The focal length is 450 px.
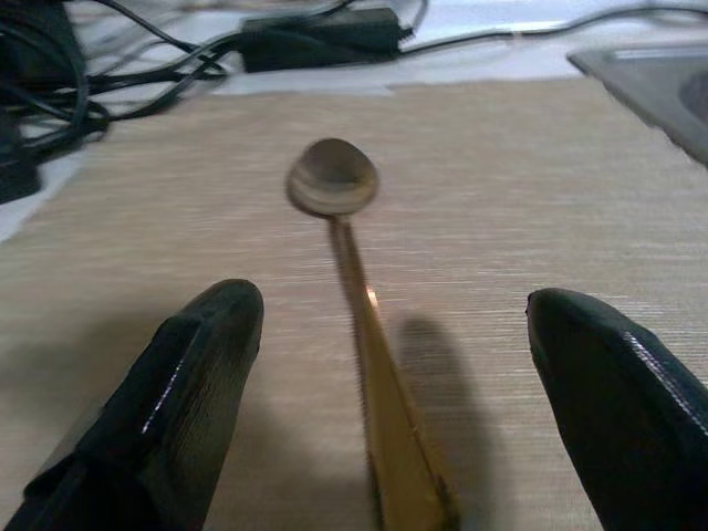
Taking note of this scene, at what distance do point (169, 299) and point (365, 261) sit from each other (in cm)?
7.5

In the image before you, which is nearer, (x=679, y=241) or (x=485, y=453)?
(x=485, y=453)

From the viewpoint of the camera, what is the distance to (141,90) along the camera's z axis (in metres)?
0.312

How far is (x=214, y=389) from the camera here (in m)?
0.073

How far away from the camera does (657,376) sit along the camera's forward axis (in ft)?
0.210

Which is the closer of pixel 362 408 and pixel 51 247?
pixel 362 408

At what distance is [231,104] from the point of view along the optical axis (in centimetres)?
31.1

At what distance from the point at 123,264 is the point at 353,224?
9.7 centimetres

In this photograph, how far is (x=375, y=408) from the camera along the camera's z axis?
0.409 ft

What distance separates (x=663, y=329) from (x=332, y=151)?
6.47 inches

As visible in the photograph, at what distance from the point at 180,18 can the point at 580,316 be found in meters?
0.438

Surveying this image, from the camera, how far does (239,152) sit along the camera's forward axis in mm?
253

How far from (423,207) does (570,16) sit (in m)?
0.328

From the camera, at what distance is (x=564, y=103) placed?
0.284 metres

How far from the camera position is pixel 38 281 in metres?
0.179

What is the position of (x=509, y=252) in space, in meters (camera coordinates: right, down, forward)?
(0.059, -0.004, 0.173)

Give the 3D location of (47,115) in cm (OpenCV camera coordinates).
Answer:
(-20.5, -9.7, 29.2)

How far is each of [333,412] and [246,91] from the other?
11.20 inches

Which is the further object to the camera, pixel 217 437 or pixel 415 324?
pixel 415 324

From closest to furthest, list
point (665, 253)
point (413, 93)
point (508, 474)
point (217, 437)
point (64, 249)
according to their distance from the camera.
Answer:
point (217, 437)
point (508, 474)
point (665, 253)
point (64, 249)
point (413, 93)

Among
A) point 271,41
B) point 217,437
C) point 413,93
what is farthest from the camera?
point 271,41

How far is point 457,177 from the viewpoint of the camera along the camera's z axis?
21.9 centimetres

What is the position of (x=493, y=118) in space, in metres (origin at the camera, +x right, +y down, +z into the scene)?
(0.084, -0.088, 0.271)
